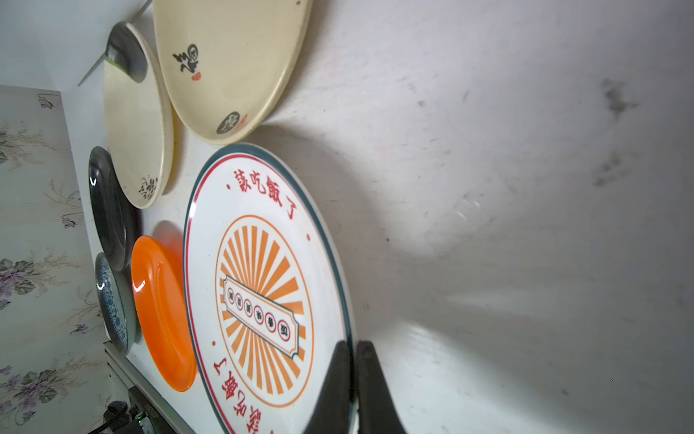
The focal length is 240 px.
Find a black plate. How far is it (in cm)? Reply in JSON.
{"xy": [107, 220], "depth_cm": 34.7}
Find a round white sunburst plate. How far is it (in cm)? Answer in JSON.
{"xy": [266, 286], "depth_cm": 15.1}
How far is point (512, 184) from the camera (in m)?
0.080
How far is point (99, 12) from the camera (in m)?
0.209
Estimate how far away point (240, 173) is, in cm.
14.2
